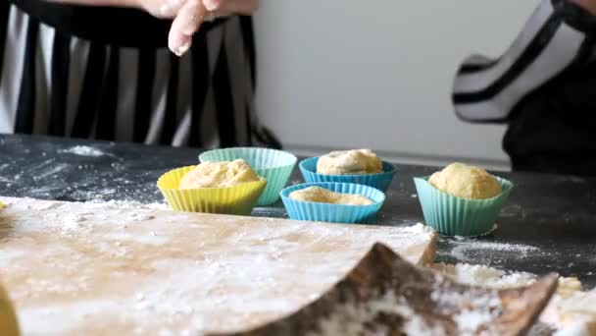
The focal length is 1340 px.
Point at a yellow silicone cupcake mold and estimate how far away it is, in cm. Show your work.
Position in the image: (210, 195)
Edge pixels: (159, 189), (257, 199)
Size in pixels = √((257 − 159)² + (199 − 189)²) = 99 px
Actual size ≈ 6.6 cm
Depth = focal length × actual size / size in pixels = 1340 × 6.6 / 99 = 89.3 cm
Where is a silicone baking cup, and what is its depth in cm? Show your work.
Position in the image: (333, 208)
Edge pixels: (283, 204), (382, 203)
Size in pixels = √((382 − 283)² + (204 − 203)²) = 99 px
Actual size ≈ 6.5 cm
Depth = focal length × actual size / size in pixels = 1340 × 6.5 / 99 = 88.0 cm
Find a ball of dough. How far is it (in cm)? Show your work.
Position in the image: (329, 196)
Edge pixels: (290, 193), (373, 202)
Size in pixels = √((373 − 290)² + (202 − 193)²) = 83 px
Actual size ≈ 5.6 cm
Depth = focal length × actual size / size in pixels = 1340 × 5.6 / 83 = 90.4 cm
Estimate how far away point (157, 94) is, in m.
1.26
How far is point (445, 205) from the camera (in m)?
0.89
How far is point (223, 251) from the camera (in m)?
0.82
